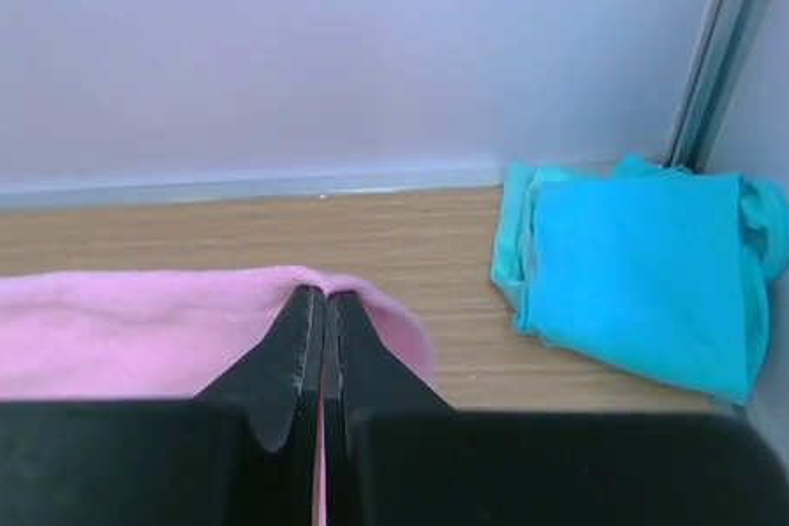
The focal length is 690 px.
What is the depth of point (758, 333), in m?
0.515
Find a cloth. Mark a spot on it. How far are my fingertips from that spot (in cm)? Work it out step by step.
Where the fingertips would meet: at (324, 306), depth ≈ 14.9 cm
Cloth: at (641, 268), depth ≈ 54.9 cm
Ahead = object depth − fingertip depth = 54.9 − 14.9 = 40.0 cm
Right of the fingertips ≈ 24.6 cm
Down from the fingertips ≈ 1.9 cm
Total distance = √(ahead² + right² + down²) = √(40.0² + 24.6² + 1.9²) = 47.0 cm
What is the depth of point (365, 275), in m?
0.669
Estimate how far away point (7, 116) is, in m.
0.729
